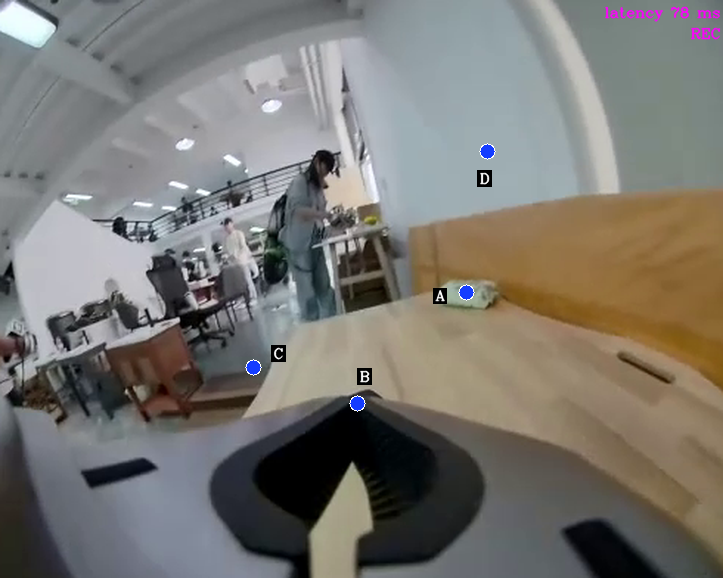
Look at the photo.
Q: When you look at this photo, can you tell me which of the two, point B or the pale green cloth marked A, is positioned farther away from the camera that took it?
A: pale green cloth marked A
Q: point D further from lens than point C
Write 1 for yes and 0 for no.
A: 0
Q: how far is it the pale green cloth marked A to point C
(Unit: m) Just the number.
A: 1.716
